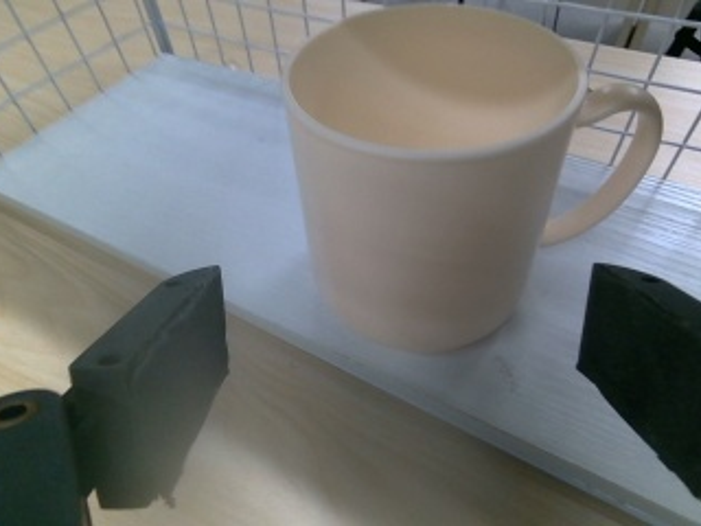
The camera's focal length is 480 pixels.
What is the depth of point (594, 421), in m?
0.156
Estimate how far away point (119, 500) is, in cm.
7.1
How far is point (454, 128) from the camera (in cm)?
17.1
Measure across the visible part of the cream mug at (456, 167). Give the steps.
Real size: about 9.3 cm
Edges: (321, 35), (535, 245)
Size in pixels = sqrt((535 - 321)^2 + (245 - 35)^2) = 300 px
